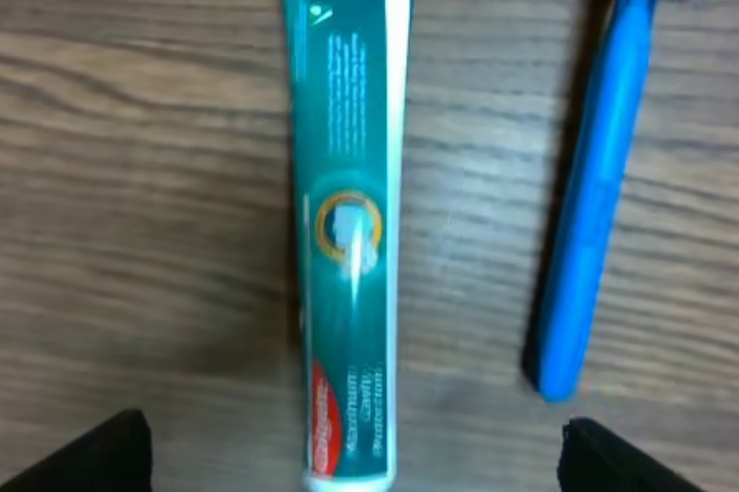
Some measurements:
| fingertip plane to the toothpaste tube at (346, 232) | 3.5 centimeters |
| side offset the toothpaste tube at (346, 232) | left by 0.2 centimeters |
